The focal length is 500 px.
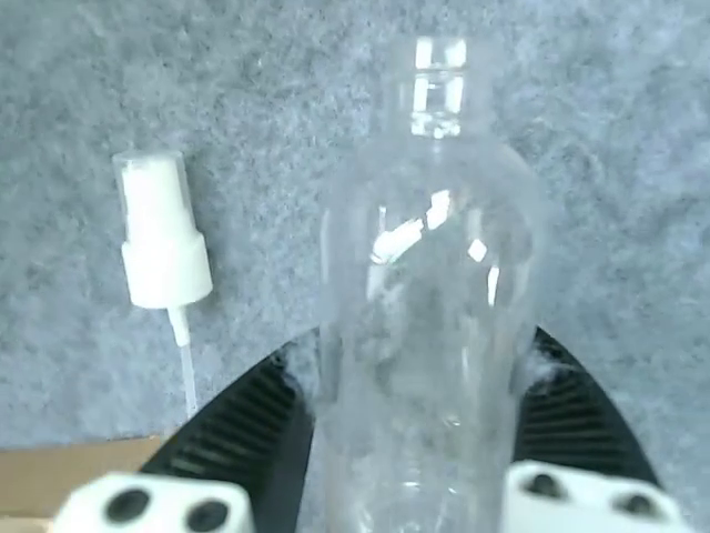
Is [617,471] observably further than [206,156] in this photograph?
No

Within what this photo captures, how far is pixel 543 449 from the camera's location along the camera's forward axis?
3.28 inches

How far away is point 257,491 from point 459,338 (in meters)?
0.058

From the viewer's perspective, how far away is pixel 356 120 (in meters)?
0.131

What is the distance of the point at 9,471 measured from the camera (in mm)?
180

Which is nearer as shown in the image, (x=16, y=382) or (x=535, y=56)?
(x=535, y=56)

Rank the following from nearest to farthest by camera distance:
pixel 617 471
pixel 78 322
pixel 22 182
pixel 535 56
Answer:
1. pixel 617 471
2. pixel 535 56
3. pixel 22 182
4. pixel 78 322

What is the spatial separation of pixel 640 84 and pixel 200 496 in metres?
0.131

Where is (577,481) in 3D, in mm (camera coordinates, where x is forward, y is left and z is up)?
(73, -32, -31)

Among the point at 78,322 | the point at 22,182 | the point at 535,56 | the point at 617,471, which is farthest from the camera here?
the point at 78,322

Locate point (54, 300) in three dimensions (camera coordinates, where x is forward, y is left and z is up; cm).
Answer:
(16.3, 9.7, -1.1)

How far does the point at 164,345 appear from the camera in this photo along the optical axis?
0.168m

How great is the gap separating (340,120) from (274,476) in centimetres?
8.8

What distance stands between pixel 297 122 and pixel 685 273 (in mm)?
117

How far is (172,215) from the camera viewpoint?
133 millimetres

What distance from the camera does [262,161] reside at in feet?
0.453

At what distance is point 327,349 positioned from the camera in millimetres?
120

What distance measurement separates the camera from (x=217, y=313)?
161 millimetres

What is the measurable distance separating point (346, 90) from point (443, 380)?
7.6 centimetres

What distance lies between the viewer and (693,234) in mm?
138

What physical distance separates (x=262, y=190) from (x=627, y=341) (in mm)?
119

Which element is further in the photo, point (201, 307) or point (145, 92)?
point (201, 307)

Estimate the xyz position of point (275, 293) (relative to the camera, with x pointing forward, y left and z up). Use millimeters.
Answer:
(156, 25, -9)
